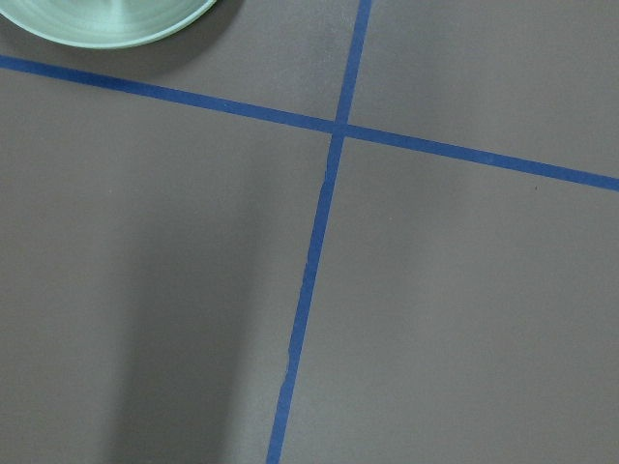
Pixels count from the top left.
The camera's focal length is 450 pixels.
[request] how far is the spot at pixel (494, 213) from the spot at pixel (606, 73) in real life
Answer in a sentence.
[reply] It comes to 14.9cm.
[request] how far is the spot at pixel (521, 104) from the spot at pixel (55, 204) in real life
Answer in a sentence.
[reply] It comes to 38.0cm.
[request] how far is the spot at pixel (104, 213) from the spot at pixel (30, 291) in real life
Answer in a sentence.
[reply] It comes to 8.3cm.
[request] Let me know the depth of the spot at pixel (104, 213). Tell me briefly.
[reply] About 35.0cm.
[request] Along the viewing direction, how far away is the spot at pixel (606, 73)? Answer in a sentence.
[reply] Its depth is about 36.4cm.
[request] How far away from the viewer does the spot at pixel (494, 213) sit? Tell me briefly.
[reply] Depth: 35.7cm.
